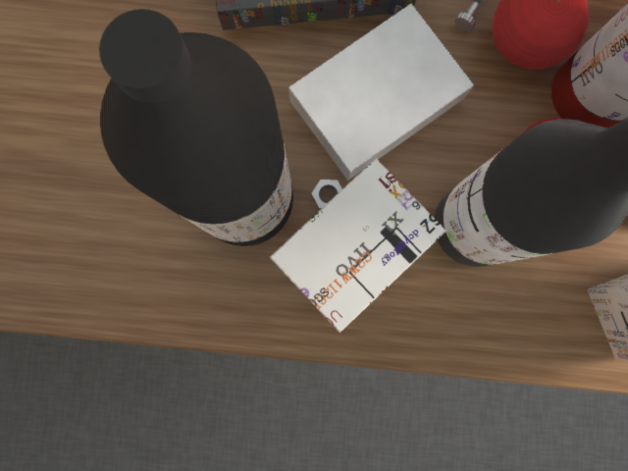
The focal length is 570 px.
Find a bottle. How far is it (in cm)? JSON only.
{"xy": [194, 128], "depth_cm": 24.2}
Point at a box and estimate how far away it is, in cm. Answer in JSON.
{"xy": [380, 91], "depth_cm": 49.0}
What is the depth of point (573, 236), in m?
0.313
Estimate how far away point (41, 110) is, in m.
0.525
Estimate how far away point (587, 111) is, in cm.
48.6
